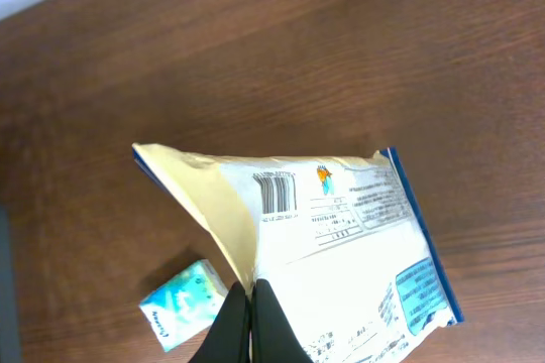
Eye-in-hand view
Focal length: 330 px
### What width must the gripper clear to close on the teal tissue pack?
5.2 centimetres

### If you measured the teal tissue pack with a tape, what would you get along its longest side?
7.4 centimetres

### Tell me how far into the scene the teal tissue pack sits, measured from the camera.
29.2 centimetres

